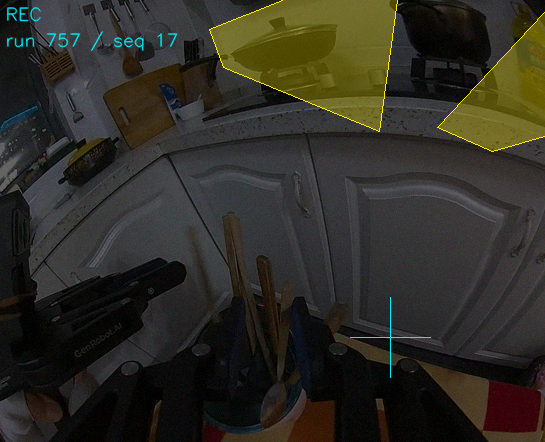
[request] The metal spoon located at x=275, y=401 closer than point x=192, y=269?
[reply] Yes.
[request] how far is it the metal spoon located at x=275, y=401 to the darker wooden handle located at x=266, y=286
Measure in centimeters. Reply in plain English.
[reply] I get 9.0 centimetres.
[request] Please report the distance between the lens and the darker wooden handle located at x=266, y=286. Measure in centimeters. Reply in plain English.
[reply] About 17.5 centimetres from the camera.
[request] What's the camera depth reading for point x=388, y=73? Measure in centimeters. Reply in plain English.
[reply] Roughly 62.6 centimetres from the viewpoint.
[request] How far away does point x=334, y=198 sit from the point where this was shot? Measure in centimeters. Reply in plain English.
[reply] The depth is 44.3 centimetres.
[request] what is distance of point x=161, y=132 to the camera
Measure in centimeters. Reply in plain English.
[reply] About 84.6 centimetres from the camera.
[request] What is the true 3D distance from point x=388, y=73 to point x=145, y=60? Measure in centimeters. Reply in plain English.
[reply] Roughly 95.8 centimetres in a straight line.
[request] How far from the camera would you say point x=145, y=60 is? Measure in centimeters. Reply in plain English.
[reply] Approximately 73.5 centimetres.
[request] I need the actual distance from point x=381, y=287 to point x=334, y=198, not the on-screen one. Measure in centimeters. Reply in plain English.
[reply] I'd say 26.5 centimetres.
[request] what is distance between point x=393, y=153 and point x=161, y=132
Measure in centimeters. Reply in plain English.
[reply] Straight line: 86.4 centimetres.
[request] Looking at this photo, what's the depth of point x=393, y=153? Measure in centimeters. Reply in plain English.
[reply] Approximately 31.8 centimetres.
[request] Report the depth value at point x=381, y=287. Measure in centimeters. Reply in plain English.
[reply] 52.0 centimetres, roughly.
